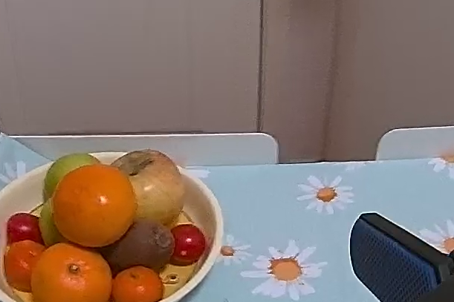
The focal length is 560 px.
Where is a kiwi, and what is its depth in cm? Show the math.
Location: (148, 245)
Opposite edges: (106, 248), (173, 243)
Size in pixels = √((173 − 106)² + (248 − 243)²) = 67 px
Actual size ≈ 4.9 cm
Distance from the camera = focal length × actual size ÷ size in pixels = 560 × 4.9 ÷ 67 = 41.0 cm
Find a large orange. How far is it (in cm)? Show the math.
Location: (94, 202)
Opposite edges: (53, 208), (136, 203)
Size in pixels = √((136 − 53)² + (208 − 203)²) = 83 px
Actual size ≈ 5.8 cm
Distance from the camera = focal length × actual size ÷ size in pixels = 560 × 5.8 ÷ 83 = 39.1 cm
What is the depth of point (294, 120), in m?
1.55
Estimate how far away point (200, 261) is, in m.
0.41
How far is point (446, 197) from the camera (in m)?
0.48
